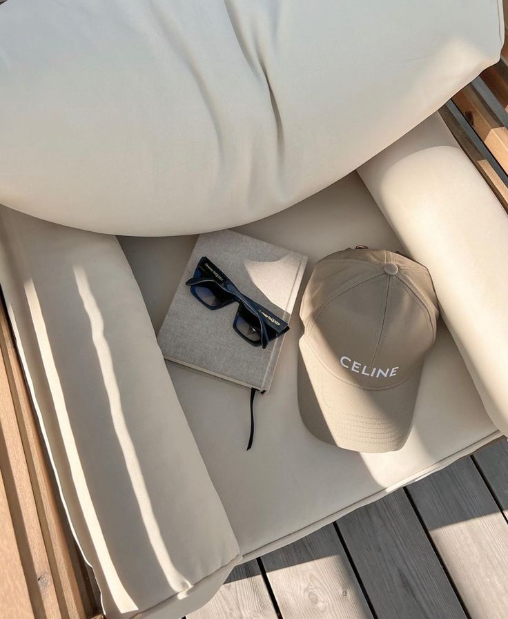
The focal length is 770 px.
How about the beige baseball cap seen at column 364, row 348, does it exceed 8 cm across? Yes.
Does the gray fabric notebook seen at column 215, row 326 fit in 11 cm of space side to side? No.
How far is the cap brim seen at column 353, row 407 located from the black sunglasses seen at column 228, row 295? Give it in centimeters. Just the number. 22.0
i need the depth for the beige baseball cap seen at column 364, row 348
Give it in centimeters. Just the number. 98.8
